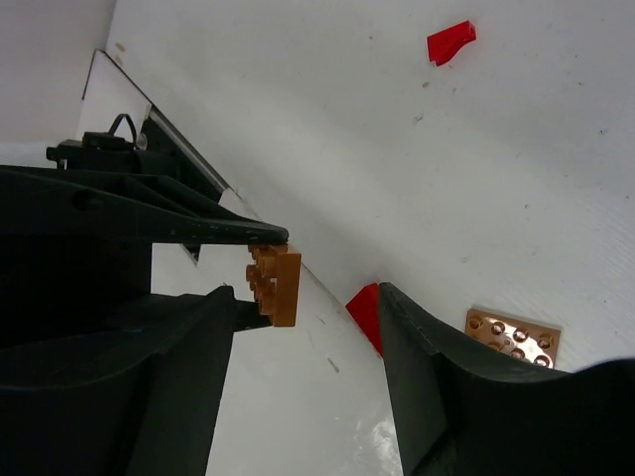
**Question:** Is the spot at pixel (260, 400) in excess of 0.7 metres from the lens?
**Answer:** No

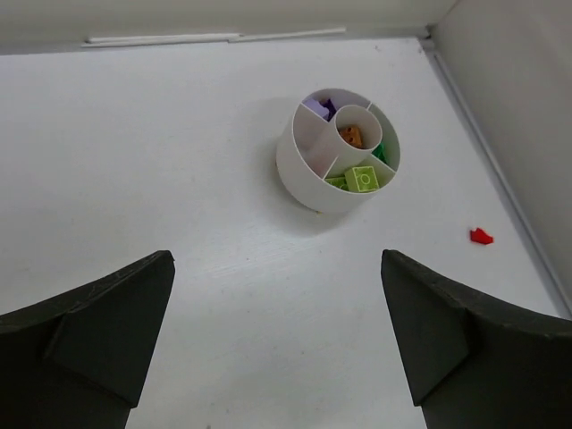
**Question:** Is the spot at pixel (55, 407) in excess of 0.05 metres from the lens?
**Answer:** Yes

